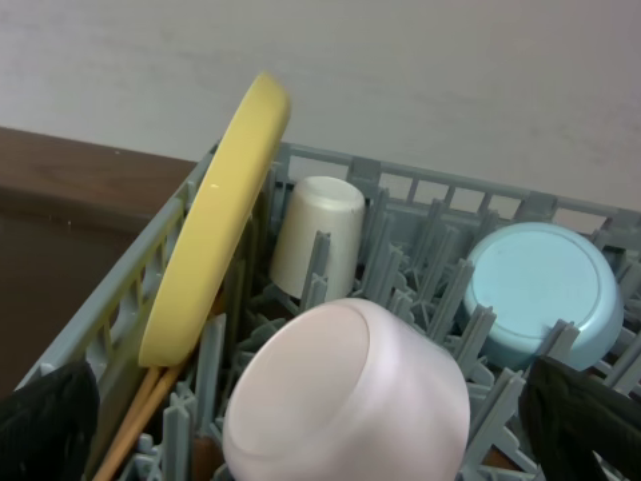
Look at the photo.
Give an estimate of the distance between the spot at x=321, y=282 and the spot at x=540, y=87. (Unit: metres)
about 0.44 m
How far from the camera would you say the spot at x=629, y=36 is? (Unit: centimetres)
about 53 cm
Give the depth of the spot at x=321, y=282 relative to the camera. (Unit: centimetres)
about 31 cm
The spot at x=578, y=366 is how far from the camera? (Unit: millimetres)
about 306 mm
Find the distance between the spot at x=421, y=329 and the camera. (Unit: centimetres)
about 37 cm
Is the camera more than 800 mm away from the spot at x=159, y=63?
no
